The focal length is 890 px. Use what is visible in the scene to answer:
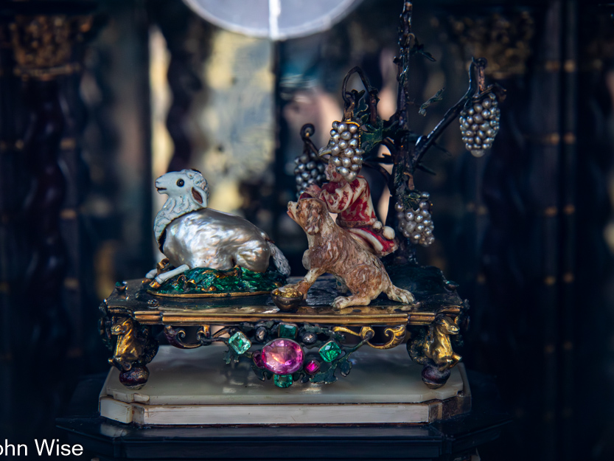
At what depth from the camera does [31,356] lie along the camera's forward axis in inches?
125

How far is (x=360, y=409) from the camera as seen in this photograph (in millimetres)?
2160

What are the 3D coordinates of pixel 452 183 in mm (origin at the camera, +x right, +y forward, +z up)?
(512, 3128, 166)

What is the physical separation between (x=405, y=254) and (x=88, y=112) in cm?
132

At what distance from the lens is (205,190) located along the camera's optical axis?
2.35 meters

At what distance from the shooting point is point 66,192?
10.2ft

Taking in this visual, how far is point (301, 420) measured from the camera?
2160 millimetres

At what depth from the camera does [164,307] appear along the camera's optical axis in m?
2.16

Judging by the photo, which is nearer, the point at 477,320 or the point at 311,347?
the point at 311,347

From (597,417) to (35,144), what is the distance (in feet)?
7.19

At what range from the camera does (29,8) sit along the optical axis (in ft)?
9.61

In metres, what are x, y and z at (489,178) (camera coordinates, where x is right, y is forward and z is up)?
(0.63, 3.08, 0.18)

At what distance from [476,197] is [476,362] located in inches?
23.4

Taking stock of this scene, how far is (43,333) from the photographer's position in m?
3.17

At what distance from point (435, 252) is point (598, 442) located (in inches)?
35.2

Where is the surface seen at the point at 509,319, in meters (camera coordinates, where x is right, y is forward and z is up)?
(0.72, 3.15, -0.31)

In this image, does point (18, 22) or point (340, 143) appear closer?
point (340, 143)

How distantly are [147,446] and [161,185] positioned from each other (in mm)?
660

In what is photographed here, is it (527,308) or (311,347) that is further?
(527,308)

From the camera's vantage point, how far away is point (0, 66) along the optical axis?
9.88 feet

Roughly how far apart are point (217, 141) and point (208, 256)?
0.93 metres
